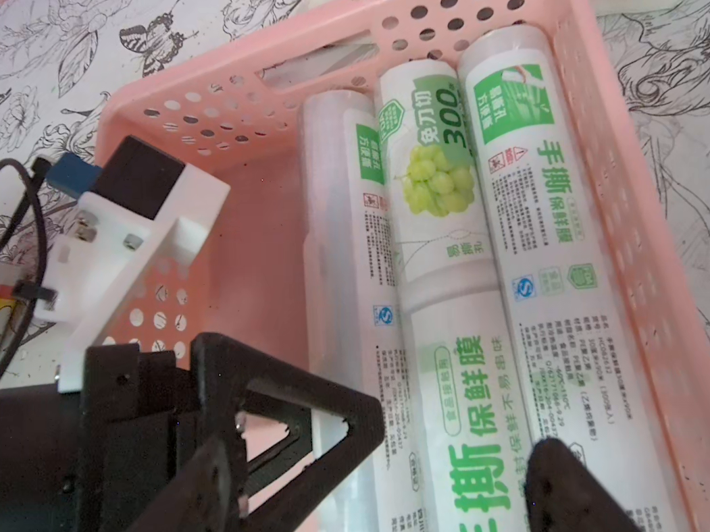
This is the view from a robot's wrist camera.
<question>Can you estimate how wide the green label at <510, 99> actually is?</question>
<answer>About 32mm.</answer>
<question>Which is farther out, the green label at <510, 99> or the basket at <217, 107>?</question>
<answer>The basket.</answer>
